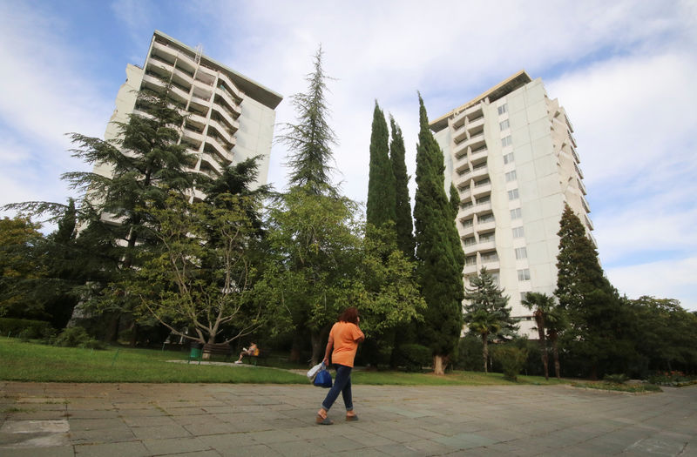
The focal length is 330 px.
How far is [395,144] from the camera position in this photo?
25.0m

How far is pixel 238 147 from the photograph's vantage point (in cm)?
4816

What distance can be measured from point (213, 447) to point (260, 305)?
11.7m

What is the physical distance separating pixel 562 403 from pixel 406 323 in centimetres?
831

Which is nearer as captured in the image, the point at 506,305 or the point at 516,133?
the point at 506,305

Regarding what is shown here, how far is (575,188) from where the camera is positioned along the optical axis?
4919cm

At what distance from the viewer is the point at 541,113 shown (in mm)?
46344

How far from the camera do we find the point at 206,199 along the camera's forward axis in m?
20.1

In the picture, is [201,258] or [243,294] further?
[201,258]

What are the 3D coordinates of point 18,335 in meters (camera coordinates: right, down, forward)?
(-17.93, 5.83, 17.83)

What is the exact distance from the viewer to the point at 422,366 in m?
19.7

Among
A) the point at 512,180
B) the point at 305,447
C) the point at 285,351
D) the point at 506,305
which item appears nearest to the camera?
the point at 305,447

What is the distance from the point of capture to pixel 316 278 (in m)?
14.4

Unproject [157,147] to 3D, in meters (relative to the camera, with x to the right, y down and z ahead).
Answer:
(-12.08, -5.12, 20.72)

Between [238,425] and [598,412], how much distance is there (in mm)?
9577

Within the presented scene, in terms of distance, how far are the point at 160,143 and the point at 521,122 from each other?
4766 cm

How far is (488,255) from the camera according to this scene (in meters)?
46.2

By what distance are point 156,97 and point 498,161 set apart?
45.2 meters

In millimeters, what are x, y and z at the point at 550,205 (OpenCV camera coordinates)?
(26181, -2940, 42562)

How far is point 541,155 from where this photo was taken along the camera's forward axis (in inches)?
1779

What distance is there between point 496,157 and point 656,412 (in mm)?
45697

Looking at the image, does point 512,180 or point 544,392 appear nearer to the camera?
point 544,392

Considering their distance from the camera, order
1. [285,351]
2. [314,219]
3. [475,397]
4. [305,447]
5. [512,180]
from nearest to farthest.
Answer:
1. [305,447]
2. [475,397]
3. [314,219]
4. [285,351]
5. [512,180]
